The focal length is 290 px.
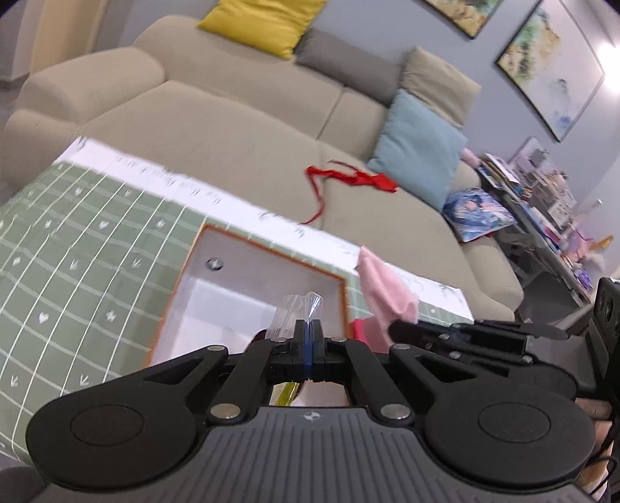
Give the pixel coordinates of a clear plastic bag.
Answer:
[298,305]

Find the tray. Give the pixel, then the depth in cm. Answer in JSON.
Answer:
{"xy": [258, 266], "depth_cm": 37.9}

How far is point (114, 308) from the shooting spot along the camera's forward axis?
0.303 metres

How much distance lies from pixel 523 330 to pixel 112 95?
101.6cm

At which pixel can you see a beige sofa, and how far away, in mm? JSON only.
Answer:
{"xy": [240, 128], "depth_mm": 827}

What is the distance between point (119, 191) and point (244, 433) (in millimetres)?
524

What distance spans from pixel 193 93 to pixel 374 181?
73.7 centimetres

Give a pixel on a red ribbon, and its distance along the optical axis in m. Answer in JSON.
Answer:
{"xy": [353, 177], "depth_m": 0.882}

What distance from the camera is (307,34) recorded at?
3.202ft

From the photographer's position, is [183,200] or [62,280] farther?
[183,200]

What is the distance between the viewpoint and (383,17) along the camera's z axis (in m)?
0.945

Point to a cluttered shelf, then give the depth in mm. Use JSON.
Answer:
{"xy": [542, 201], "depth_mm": 1366}

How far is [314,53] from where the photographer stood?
97.7 centimetres

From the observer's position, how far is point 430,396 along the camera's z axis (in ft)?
0.205

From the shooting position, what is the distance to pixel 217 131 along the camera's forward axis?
0.749 m

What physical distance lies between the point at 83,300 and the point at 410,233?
34.91 inches

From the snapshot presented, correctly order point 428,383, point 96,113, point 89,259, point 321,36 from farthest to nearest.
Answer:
point 321,36 > point 96,113 > point 89,259 > point 428,383

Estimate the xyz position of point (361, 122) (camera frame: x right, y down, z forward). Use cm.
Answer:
(21.5, -57.7, 112.4)

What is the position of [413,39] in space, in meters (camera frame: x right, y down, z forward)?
(0.479, -1.031, 1.007)

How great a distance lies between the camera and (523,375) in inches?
4.29

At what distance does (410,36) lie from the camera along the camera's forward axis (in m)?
0.999

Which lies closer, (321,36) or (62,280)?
(62,280)
